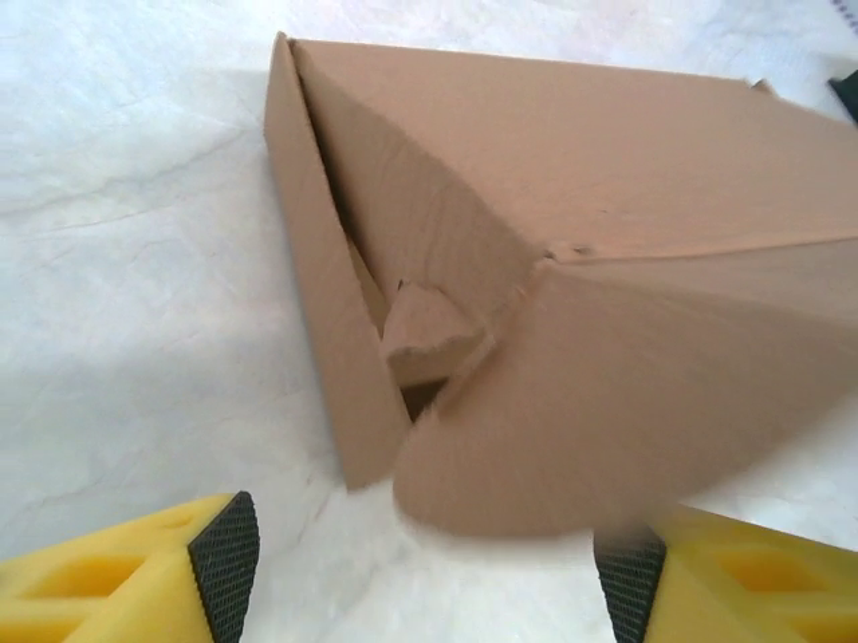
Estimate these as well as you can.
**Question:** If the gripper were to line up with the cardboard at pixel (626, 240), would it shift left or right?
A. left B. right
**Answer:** B

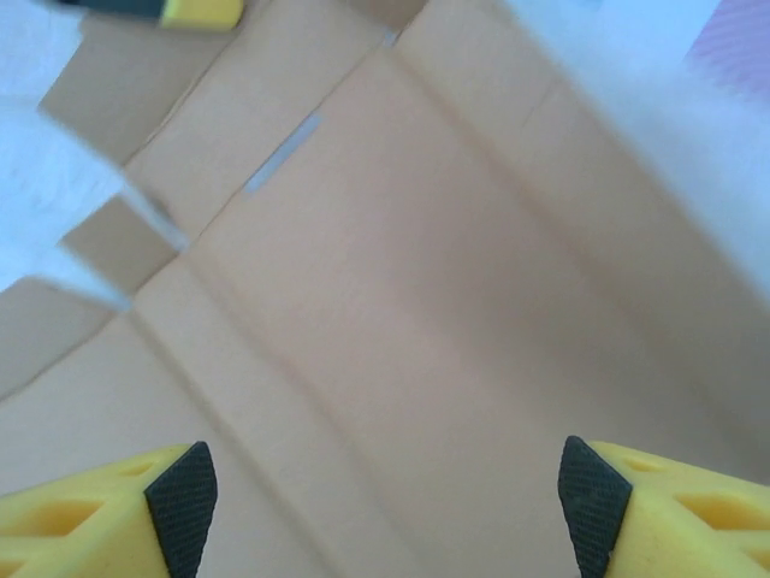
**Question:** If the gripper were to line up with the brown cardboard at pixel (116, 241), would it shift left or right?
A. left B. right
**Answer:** A

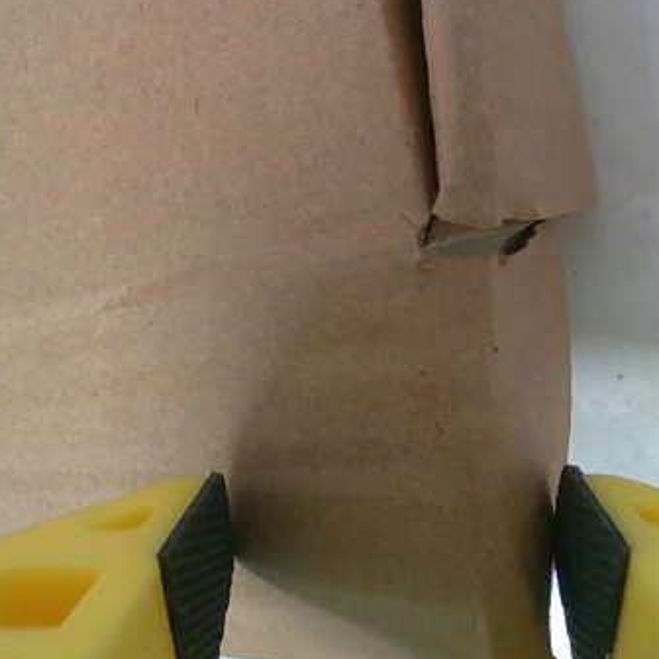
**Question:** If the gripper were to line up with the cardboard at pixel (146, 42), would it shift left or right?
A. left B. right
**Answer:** A

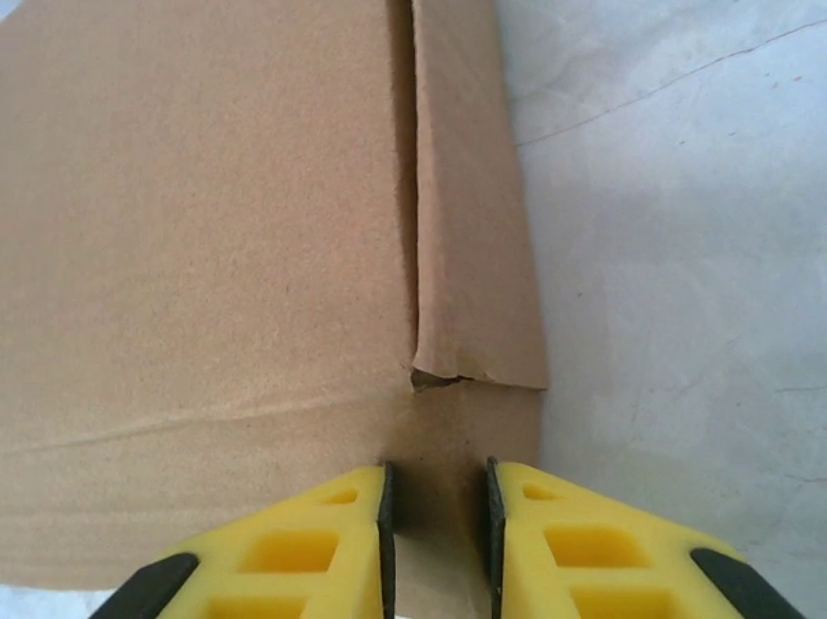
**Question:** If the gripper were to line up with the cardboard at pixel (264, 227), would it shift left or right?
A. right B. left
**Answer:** B

